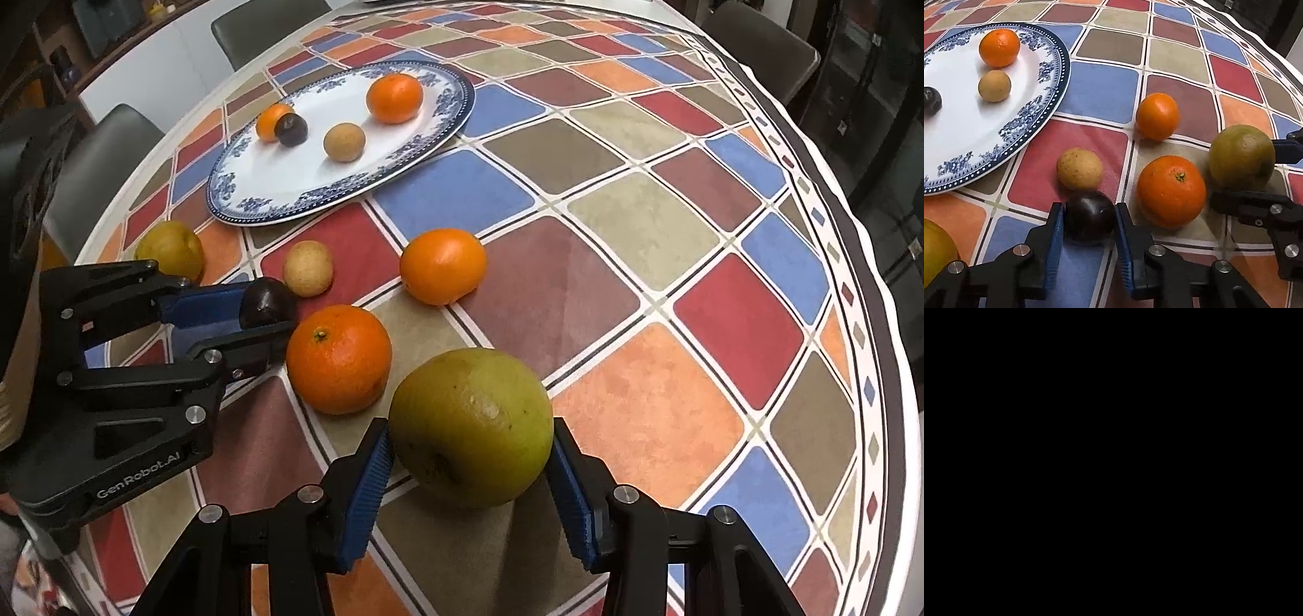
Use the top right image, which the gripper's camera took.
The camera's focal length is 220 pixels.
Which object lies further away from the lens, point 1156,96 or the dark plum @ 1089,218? Point 1156,96, I'd say.
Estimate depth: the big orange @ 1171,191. 11 cm or so.
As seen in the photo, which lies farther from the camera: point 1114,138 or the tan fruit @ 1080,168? Point 1114,138, I'd say.
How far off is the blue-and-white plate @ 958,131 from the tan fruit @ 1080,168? About 10 cm.
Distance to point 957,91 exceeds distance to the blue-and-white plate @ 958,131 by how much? It's 2 cm deeper.
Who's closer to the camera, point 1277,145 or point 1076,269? Pretty sure it's point 1076,269.
